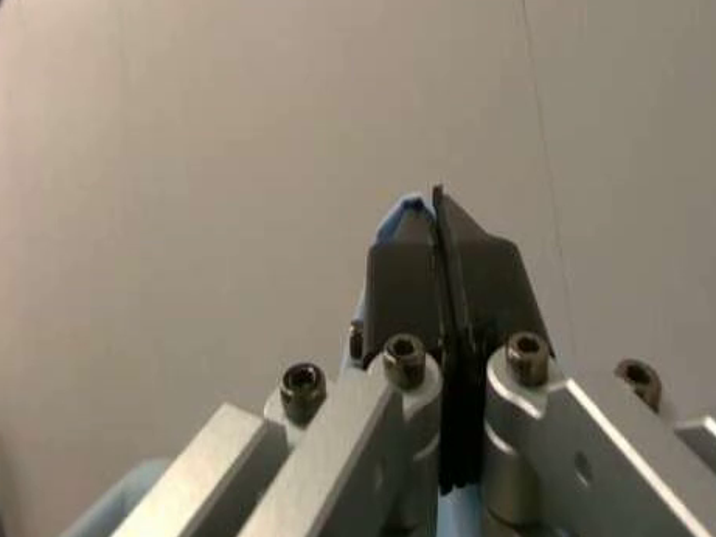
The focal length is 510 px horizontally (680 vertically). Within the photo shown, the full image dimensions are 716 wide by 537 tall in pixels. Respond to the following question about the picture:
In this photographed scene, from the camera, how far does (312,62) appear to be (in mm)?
909

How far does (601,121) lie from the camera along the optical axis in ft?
1.860

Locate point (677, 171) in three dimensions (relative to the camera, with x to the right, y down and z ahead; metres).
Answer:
(0.342, -0.077, 0.515)

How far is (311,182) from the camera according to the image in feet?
3.038

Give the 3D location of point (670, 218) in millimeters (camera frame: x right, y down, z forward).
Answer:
(337, -41, 522)

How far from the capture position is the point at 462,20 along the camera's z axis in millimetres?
692

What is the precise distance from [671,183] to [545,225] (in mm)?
146

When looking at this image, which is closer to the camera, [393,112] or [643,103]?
[643,103]

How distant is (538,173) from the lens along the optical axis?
62.5 cm

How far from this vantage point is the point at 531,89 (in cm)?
62.4

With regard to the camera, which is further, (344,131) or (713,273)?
(344,131)

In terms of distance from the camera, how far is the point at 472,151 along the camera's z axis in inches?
27.12

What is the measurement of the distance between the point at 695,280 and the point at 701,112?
13.1 cm

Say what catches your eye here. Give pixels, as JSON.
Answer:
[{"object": "bare wall", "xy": [202, 92]}]

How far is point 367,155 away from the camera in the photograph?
830 millimetres

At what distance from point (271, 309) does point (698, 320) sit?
0.738m

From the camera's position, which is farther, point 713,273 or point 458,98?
point 458,98

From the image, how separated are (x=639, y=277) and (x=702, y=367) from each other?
9.2cm
